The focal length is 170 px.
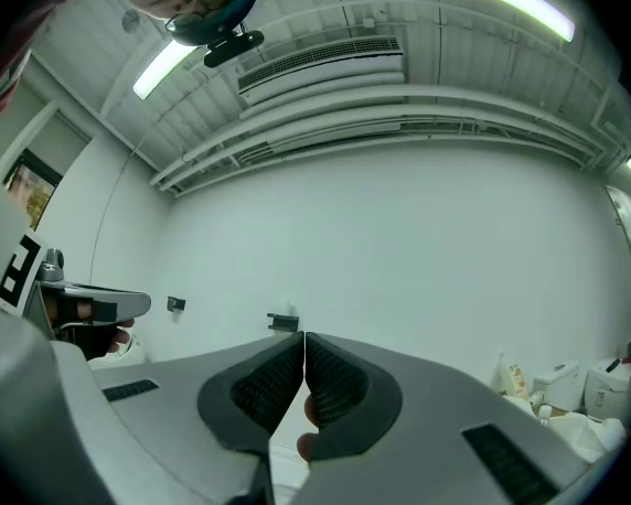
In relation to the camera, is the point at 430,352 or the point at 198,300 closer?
the point at 430,352

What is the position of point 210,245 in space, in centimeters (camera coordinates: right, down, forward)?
(-100.9, -7.0, 142.8)

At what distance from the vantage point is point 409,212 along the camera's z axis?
1.014 m

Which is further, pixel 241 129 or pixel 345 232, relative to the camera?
pixel 241 129

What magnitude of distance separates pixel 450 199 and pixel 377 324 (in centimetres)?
97.7

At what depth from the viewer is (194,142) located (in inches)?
60.91

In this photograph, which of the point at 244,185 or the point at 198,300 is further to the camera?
the point at 244,185

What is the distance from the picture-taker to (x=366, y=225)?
41.93 inches

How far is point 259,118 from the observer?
1.121 metres

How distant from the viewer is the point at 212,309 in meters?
1.147

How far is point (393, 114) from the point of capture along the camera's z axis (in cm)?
100.0

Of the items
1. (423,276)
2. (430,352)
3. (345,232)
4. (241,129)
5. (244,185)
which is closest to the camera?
(430,352)

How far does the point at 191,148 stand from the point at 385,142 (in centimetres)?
224.8

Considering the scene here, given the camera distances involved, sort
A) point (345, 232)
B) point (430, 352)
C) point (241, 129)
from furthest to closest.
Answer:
point (241, 129)
point (345, 232)
point (430, 352)

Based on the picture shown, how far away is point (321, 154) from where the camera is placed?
4.836ft

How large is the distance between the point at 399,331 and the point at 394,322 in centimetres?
5.4

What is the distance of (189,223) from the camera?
171.6 cm

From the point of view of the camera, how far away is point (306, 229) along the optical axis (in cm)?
118.1

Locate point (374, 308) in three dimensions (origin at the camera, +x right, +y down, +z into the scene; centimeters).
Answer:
(32.3, 30.2, 86.1)

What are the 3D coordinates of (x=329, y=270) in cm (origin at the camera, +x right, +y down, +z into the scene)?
(8.5, 11.2, 101.7)

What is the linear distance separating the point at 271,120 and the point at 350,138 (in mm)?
710

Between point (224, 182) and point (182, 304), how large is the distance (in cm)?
147.7

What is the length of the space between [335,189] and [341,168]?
0.242 meters
